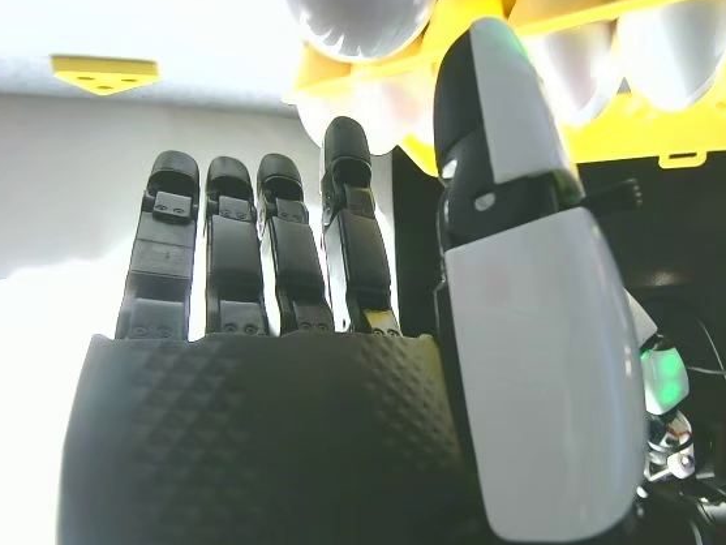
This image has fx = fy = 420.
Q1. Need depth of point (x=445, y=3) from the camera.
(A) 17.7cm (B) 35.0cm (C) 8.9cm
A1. A

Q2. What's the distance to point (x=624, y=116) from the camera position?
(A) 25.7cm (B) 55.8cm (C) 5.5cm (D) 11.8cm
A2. A

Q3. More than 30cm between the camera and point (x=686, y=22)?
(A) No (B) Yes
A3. A

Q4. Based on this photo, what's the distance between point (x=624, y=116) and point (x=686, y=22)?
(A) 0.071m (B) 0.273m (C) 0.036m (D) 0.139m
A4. D

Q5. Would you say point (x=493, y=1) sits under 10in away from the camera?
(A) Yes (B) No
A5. A

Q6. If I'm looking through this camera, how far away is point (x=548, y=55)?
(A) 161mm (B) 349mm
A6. A

